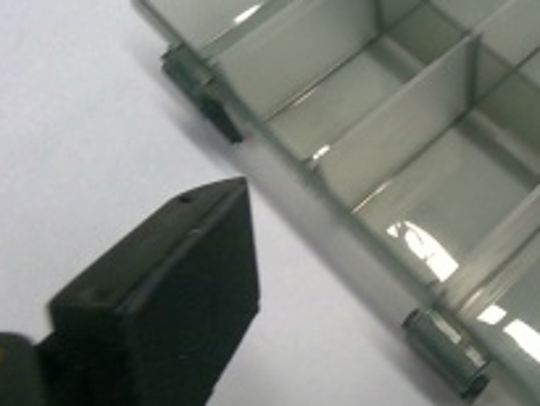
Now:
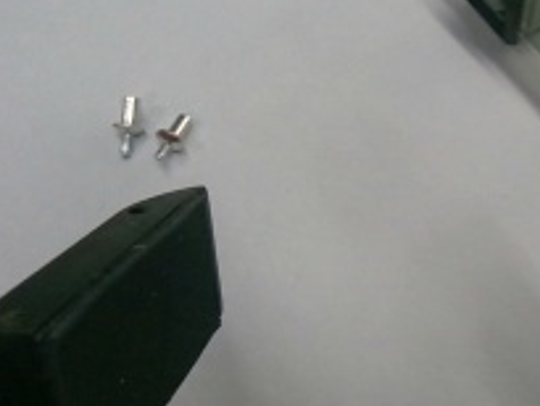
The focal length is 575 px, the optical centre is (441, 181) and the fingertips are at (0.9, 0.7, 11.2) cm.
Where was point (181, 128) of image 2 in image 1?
out of view
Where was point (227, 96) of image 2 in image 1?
out of view
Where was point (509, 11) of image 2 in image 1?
[215, 118]
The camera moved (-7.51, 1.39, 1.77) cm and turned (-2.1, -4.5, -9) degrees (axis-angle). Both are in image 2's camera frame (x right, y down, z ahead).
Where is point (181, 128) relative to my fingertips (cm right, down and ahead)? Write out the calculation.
In image 1: out of view, so can't triangulate
Depth by eye ≈ 18.1 cm
Right of the camera = (x − centre x) × depth / focal length = (181 − 441) × 18.1 / 575 = -8.2 cm
Down from the camera = (y − centre y) × depth / focal length = (128 − 181) × 18.1 / 575 = -1.7 cm
Offset = (right, down, depth) − fingertips = (-8.2, -1.7, 18.1) − (0.9, 0.7, 11.2) = (-9.1, -2.4, 6.9) cm
Between the fingers? no
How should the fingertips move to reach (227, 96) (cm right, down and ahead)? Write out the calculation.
In image 1: out of view, so can't triangulate
Depth by eye ≈ 18.9 cm
Right of the camera = (x − centre x) × depth / focal length = (227 − 441) × 18.9 / 575 = -7.0 cm
Down from the camera = (y − centre y) × depth / focal length = (96 − 181) × 18.9 / 575 = -2.8 cm
Offset = (right, down, depth) − fingertips = (-7.0, -2.8, 18.9) − (0.9, 0.7, 11.2) = (-7.9, -3.5, 7.7) cm
Between the fingers? no
